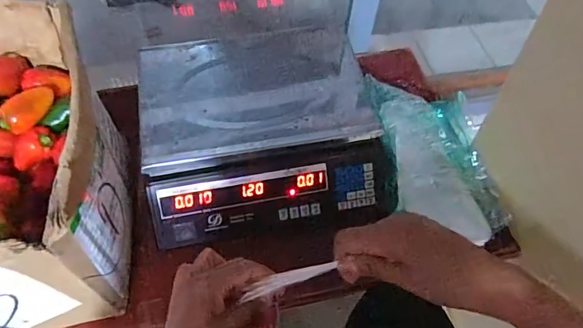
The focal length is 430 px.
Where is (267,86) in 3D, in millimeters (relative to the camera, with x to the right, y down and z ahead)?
(-37, -119, 658)

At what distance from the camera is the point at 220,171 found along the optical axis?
0.604 metres

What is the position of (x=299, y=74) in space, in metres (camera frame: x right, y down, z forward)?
(0.012, -0.140, 0.670)

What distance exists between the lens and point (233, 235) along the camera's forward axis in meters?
0.617

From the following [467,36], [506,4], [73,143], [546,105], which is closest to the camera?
[73,143]

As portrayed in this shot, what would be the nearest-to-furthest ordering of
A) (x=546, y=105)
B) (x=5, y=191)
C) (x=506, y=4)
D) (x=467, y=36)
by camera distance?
1. (x=5, y=191)
2. (x=546, y=105)
3. (x=467, y=36)
4. (x=506, y=4)

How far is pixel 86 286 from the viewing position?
0.477m

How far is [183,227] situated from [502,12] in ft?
5.505

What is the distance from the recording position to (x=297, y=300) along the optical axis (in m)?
0.593

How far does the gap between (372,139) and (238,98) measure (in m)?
0.207

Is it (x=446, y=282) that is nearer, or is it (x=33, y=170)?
(x=446, y=282)

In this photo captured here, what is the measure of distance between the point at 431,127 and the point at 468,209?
0.136m

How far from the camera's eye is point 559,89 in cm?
57.0

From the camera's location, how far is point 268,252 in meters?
0.625

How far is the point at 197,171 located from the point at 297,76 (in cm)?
21.4

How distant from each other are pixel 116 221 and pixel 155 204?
65 mm

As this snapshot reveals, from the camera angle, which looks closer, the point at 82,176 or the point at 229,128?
the point at 82,176

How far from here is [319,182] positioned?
627 mm

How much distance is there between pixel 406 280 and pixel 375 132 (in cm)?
31.8

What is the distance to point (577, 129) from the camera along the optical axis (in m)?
0.549

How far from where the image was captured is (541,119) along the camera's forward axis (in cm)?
59.9

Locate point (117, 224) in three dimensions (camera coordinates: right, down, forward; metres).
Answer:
(-0.217, 0.076, 0.539)

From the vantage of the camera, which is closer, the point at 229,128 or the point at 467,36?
the point at 229,128
